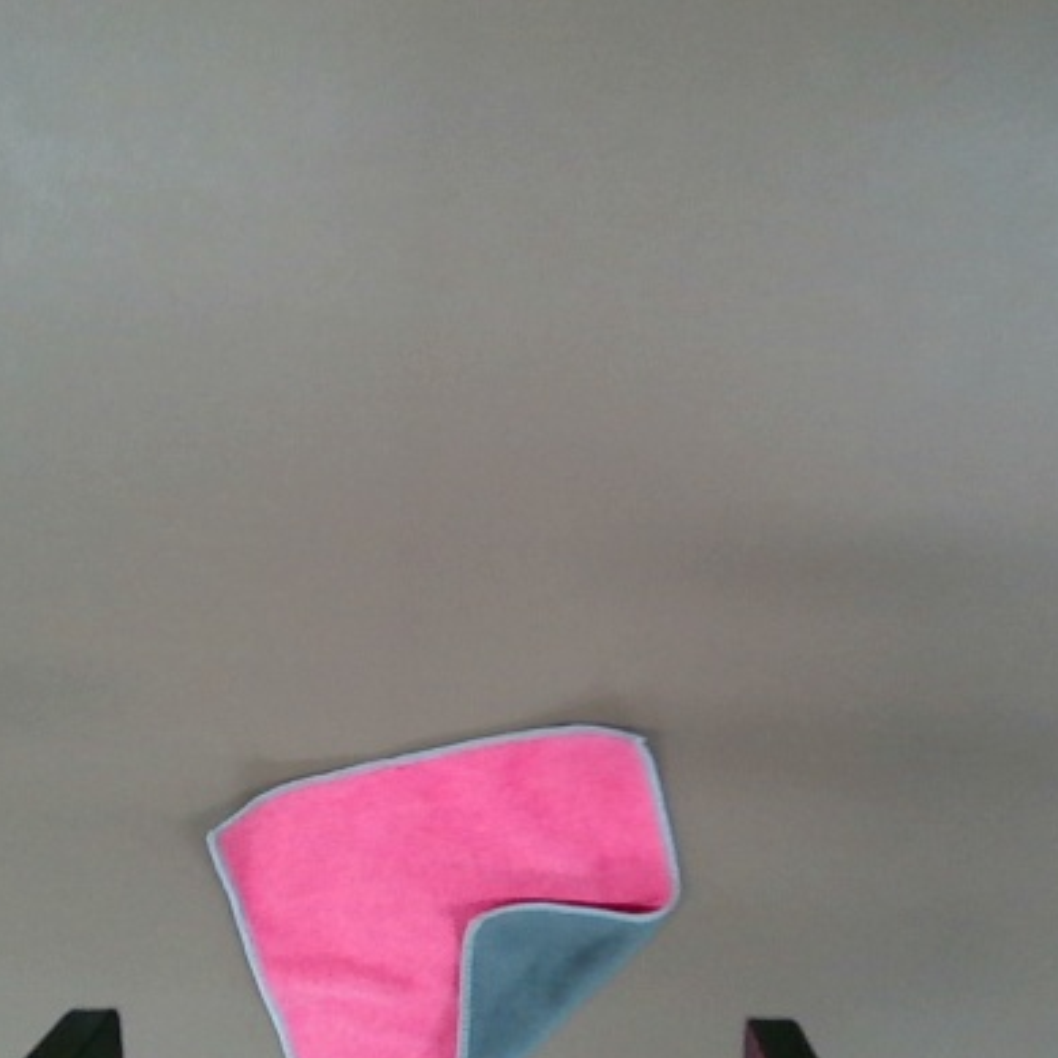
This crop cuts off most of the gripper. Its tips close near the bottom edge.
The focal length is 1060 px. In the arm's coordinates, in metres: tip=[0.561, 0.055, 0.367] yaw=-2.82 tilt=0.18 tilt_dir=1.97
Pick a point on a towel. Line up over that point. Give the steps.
Towel: pixel (436, 901)
Where the gripper would land: (470, 555)
Gap right in the image: about -0.023 m
Gap up in the image: about -0.194 m
Image right, in the arm's axes = (cos(yaw), sin(yaw)) = (cos(-2.82), sin(-2.82)) = (-0.949, -0.316)
Image up, in the arm's axes = (-sin(yaw), cos(yaw)) = (0.316, -0.949)
Move = gap right * image right + gap up * image up = -0.023 * (-0.949, -0.316) + (-0.194) * (0.316, -0.949) = (-0.039, 0.191) m
New position = tip + move = (0.561, 0.055) + (-0.039, 0.191) = (0.522, 0.246) m
Distance to move = sqrt((-0.039)^2 + 0.191^2) = 0.195 m
Lined up to begin with (within 0.02 m)? 0.195 >= 0.02, so no
